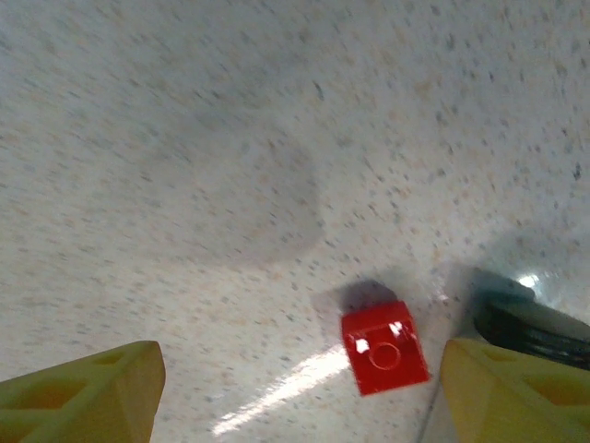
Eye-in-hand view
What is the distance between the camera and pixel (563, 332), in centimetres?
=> 13.6 centimetres
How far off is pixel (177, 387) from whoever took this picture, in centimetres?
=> 19.6 centimetres
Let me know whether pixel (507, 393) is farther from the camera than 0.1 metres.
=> Nope
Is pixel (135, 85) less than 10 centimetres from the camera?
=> Nope
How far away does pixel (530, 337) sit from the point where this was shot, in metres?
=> 0.138 metres
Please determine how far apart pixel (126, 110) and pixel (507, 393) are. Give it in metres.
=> 0.181 metres
